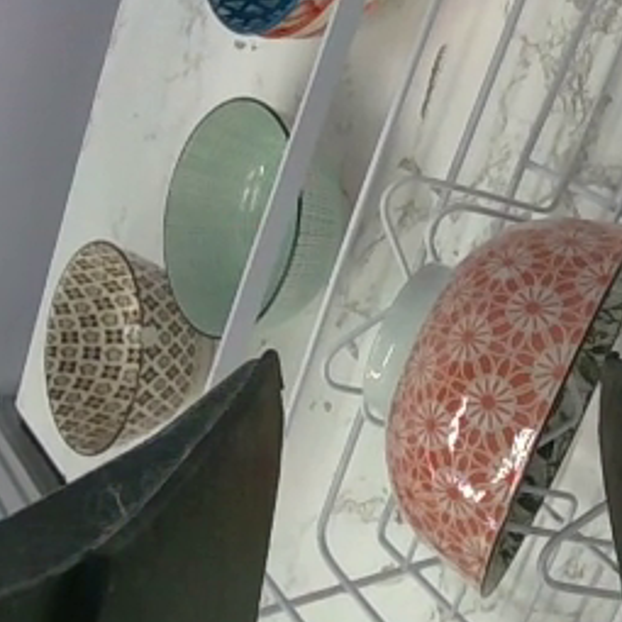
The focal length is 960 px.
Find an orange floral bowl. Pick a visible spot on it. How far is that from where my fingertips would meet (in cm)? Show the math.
Where the fingertips would meet: pixel (439, 384), depth ≈ 14.9 cm
Orange floral bowl: pixel (496, 384), depth ≈ 23.2 cm
Ahead = object depth − fingertip depth = 23.2 − 14.9 = 8.3 cm
Right of the fingertips ≈ 1.3 cm
Down from the fingertips ≈ 1.2 cm
Straight-line distance = √(ahead² + right² + down²) = √(8.3² + 1.3² + 1.2²) = 8.5 cm
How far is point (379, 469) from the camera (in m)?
0.437
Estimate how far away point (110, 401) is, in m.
0.506
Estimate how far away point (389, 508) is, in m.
0.406
